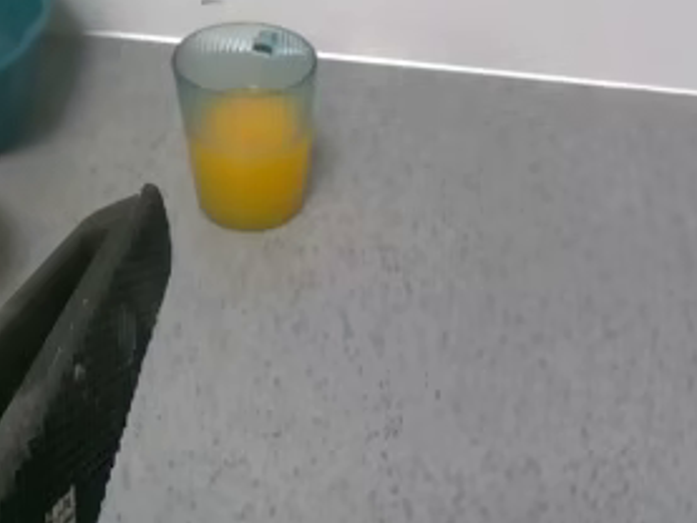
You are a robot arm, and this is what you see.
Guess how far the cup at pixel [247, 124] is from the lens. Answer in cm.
46.7 cm

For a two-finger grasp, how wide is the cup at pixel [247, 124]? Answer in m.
0.074 m

